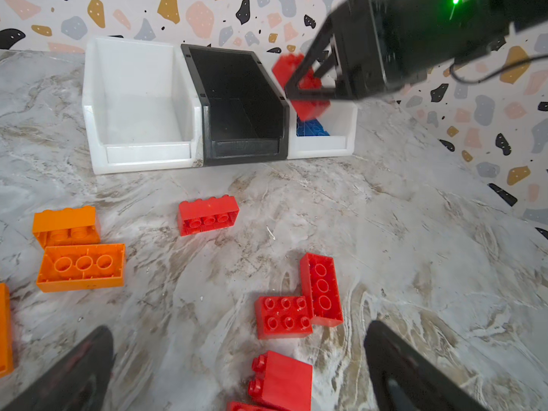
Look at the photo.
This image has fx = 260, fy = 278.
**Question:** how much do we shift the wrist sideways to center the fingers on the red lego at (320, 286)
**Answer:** About 8.9 cm to the right, I think.

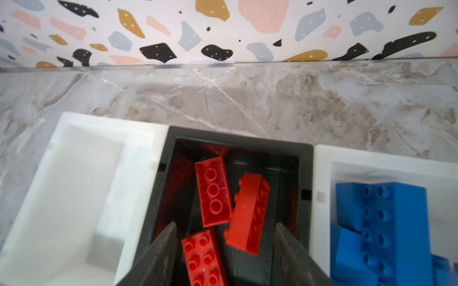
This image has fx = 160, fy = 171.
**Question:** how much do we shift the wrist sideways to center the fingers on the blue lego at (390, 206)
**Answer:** About 12.1 cm to the right, I think.

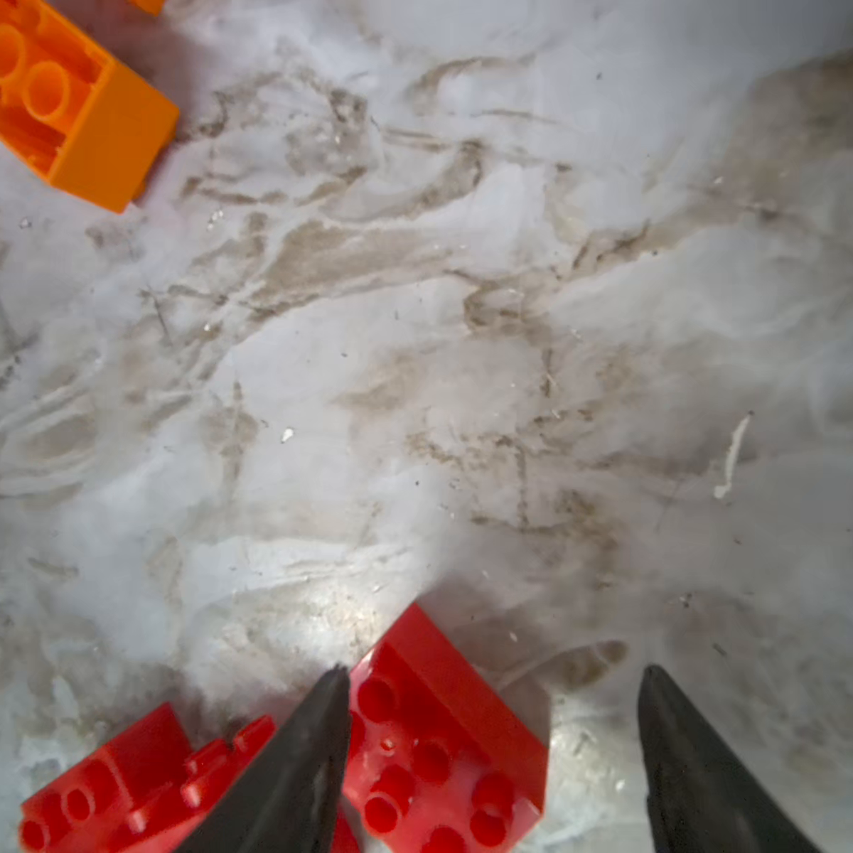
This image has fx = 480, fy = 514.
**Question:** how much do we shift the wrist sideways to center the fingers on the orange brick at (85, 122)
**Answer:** About 9.4 cm to the left, I think.

